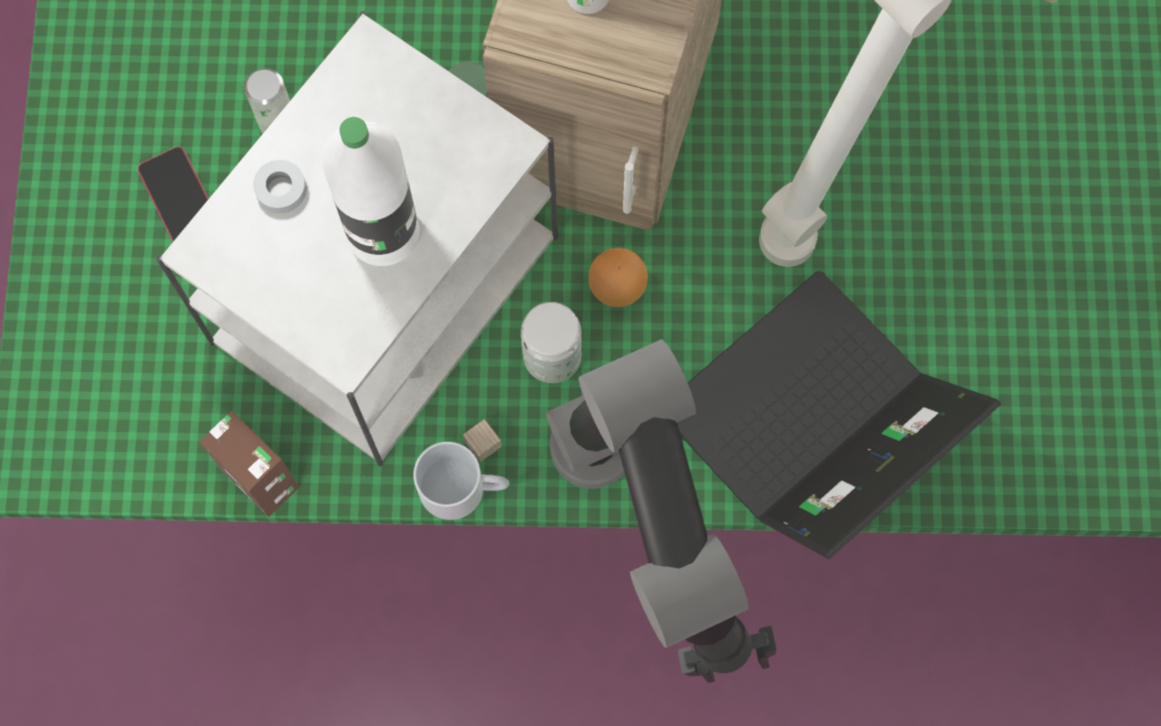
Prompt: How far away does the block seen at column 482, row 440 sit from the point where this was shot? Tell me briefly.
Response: The depth is 261 centimetres.

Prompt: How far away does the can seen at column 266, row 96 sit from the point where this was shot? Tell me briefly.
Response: The depth is 265 centimetres.

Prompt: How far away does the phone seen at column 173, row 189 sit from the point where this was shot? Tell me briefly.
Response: The depth is 275 centimetres.

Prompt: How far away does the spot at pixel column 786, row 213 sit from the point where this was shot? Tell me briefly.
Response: The depth is 260 centimetres.

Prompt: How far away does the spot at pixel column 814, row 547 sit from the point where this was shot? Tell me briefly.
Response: The depth is 247 centimetres.

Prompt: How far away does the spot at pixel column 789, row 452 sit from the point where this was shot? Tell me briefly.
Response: The depth is 263 centimetres.

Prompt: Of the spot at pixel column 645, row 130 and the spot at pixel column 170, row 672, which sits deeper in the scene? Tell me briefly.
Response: It's the spot at pixel column 170, row 672.

